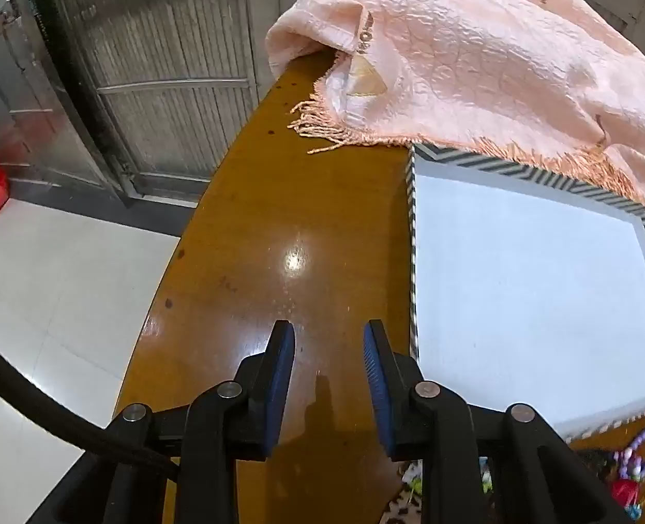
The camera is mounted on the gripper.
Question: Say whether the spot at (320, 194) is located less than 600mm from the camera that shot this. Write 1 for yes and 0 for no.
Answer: 1

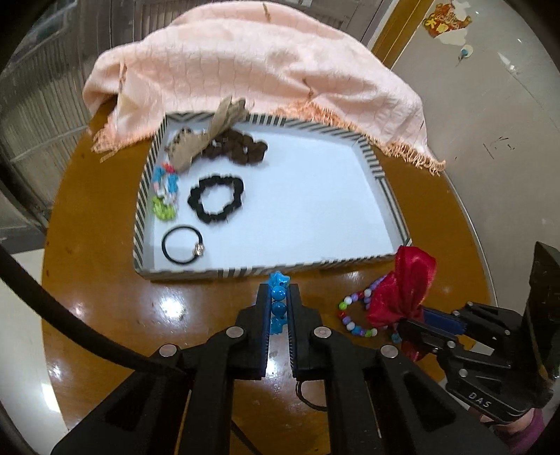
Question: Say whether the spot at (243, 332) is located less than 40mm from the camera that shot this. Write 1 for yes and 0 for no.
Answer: 0

